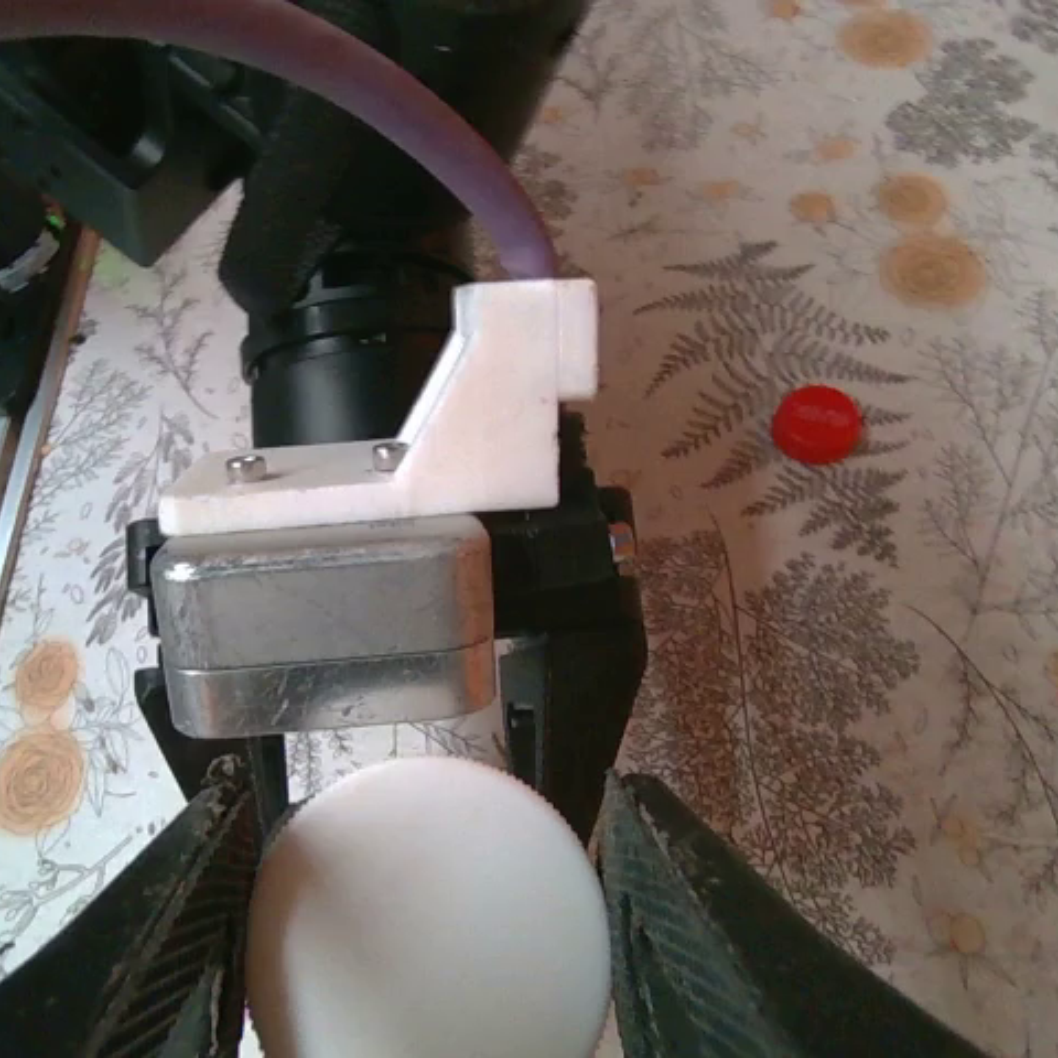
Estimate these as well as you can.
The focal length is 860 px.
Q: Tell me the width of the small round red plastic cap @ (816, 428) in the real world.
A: Just about 0.031 metres.
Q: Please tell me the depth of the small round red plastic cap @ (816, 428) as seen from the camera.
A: Around 0.317 metres.
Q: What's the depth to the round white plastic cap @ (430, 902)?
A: I'd estimate 0.089 metres.
